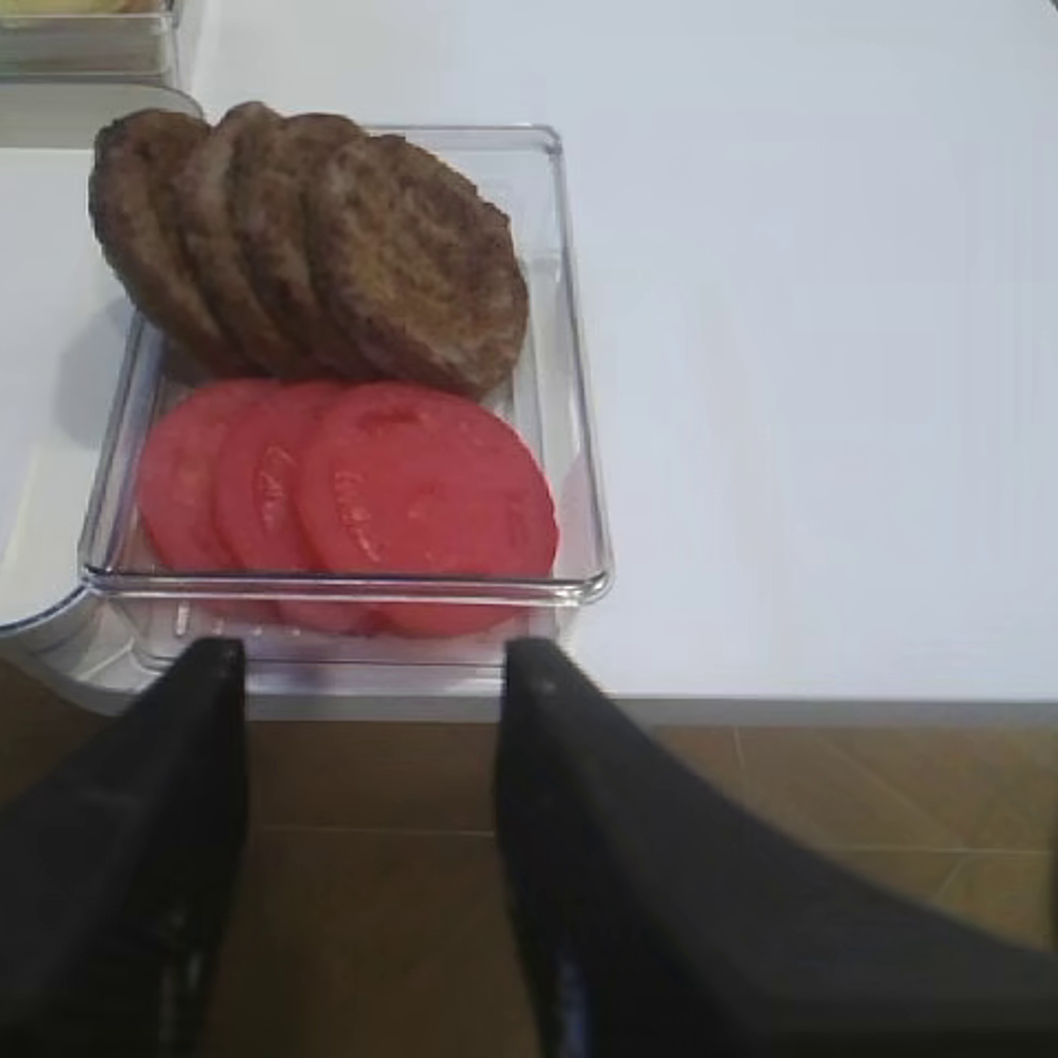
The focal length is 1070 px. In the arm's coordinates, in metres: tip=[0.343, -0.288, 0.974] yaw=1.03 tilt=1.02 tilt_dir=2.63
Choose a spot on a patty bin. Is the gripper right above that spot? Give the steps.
Patty bin: pixel (574, 422)
Where the gripper would land: (401, 1016)
Error right in the image ≈ 0.061 m
Error up in the image ≈ 0.182 m
Image right, in the arm's axes = (cos(yaw), sin(yaw)) = (cos(1.03), sin(1.03)) = (0.515, 0.857)
Image up, in the arm's axes = (-sin(yaw), cos(yaw)) = (-0.857, 0.515)
Move = error right × image right + error up × image up = 0.061 × (0.515, 0.857) + 0.182 × (-0.857, 0.515) = (-0.125, 0.146) m
New position = tip + move = (0.343, -0.288) + (-0.125, 0.146) = (0.218, -0.142) m
Length of the move = √((-0.125)² + 0.146²) = 0.192 m
Lined up (within 0.02 m)? 0.192 ≥ 0.02, so no
